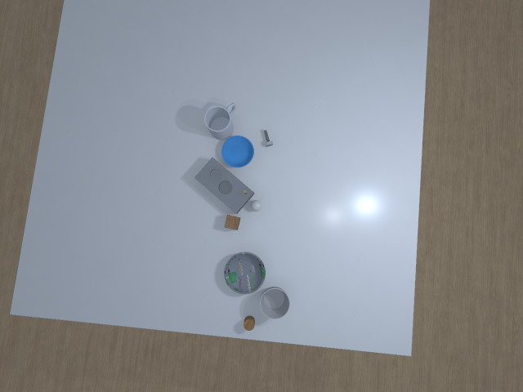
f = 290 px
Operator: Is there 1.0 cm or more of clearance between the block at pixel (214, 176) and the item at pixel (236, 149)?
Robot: yes
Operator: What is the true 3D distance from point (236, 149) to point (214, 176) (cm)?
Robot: roughly 11.3 cm
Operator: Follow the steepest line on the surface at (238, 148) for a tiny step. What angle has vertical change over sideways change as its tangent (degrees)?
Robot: roughly 2 deg
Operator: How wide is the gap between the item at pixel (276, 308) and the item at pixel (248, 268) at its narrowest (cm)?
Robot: roughly 1.6 cm
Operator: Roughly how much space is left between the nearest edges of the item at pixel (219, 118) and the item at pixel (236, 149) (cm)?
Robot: roughly 0.9 cm
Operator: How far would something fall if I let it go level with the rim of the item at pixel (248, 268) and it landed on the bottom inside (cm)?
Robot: roughly 2.7 cm
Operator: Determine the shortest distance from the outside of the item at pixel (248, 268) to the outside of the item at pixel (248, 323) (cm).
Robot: roughly 6.9 cm
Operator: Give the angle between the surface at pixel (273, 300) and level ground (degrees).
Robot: roughly 0 deg
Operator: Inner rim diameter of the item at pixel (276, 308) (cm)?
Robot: roughly 7.9 cm
